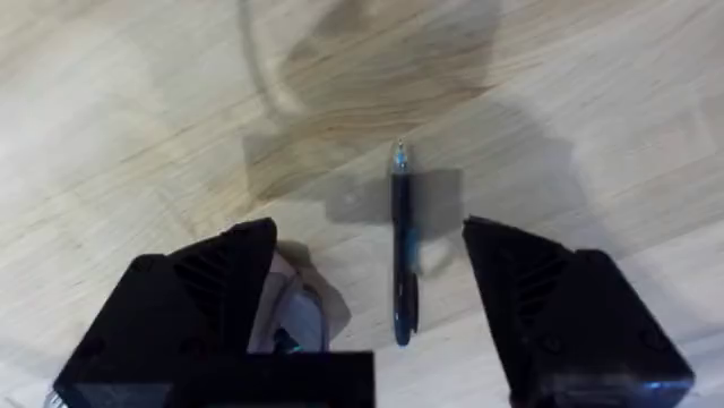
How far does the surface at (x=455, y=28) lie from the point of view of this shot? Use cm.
Roughly 21.1 centimeters.
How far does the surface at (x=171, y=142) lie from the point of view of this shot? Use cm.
Roughly 24.5 centimeters.
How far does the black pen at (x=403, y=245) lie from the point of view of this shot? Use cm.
Roughly 25.7 centimeters.
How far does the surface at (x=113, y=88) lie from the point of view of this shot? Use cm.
Roughly 23.4 centimeters.
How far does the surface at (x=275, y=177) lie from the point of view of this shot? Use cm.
Roughly 25.0 centimeters.
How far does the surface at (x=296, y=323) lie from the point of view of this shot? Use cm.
Roughly 23.9 centimeters.
